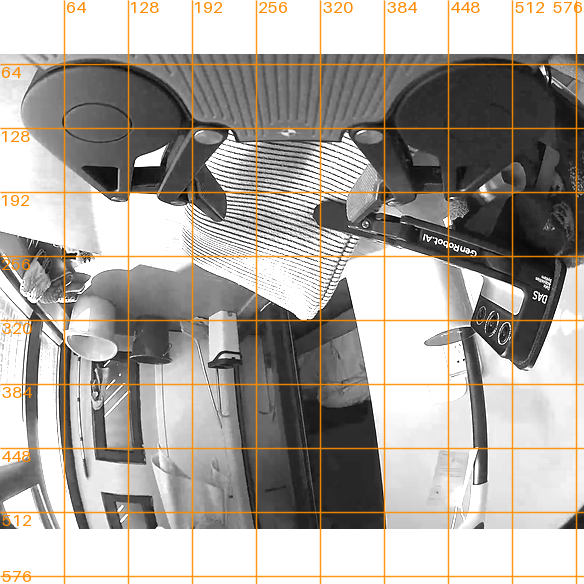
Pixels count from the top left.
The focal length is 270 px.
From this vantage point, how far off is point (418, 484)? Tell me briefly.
0.56 metres.
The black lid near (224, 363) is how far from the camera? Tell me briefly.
Approximately 1.83 metres.
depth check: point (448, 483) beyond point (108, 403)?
No.
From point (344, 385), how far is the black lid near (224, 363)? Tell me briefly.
Straight line: 0.89 metres.
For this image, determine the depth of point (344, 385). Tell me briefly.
It's 1.89 metres away.
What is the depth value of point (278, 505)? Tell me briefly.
That's 1.70 metres.
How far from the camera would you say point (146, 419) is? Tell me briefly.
Roughly 1.83 metres from the viewpoint.
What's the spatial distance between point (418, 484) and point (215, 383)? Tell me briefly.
Around 1.88 metres, point to point.
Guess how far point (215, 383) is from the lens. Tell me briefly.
I'd say 2.13 metres.
